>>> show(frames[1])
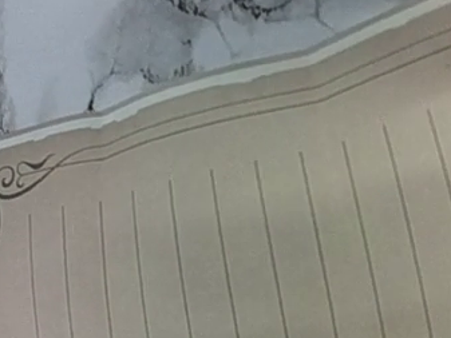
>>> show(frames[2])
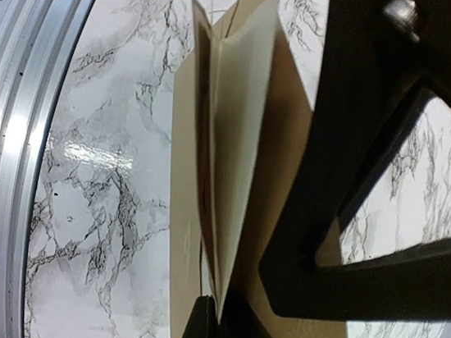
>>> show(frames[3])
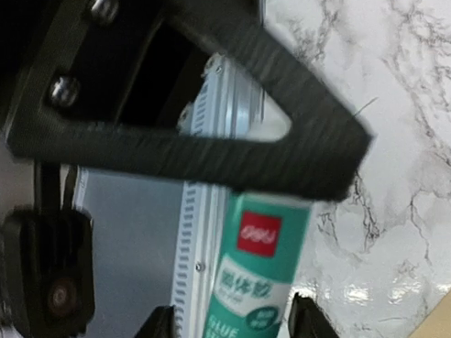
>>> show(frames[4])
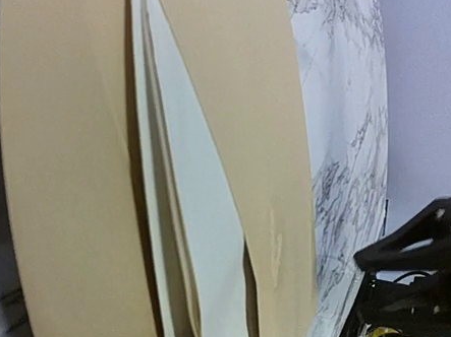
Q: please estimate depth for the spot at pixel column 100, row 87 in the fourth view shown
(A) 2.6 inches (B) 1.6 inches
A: A
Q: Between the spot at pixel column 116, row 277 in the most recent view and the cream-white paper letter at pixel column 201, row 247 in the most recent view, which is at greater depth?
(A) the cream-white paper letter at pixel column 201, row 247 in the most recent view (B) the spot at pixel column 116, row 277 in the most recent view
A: A
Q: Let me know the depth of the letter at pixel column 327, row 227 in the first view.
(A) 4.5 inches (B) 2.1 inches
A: A
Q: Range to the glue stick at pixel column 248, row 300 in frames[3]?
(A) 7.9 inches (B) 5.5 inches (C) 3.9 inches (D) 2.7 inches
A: D
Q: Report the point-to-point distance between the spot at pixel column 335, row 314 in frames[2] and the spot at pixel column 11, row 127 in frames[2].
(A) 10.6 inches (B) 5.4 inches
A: A
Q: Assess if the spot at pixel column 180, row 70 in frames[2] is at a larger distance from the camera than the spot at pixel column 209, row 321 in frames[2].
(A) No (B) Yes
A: B
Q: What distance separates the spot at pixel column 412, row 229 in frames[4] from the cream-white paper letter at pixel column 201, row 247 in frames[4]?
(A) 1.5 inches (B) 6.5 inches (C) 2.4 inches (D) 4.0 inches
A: B
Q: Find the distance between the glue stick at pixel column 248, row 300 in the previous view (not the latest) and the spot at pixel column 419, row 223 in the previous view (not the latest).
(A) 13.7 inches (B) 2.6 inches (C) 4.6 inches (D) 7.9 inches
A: D
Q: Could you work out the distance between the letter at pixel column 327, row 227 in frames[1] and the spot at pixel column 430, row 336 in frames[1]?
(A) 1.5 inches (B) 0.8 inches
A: A
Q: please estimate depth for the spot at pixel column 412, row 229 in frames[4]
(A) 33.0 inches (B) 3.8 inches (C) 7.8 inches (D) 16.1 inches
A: C
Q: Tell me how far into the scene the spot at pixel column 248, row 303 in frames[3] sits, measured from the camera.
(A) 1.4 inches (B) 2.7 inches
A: B
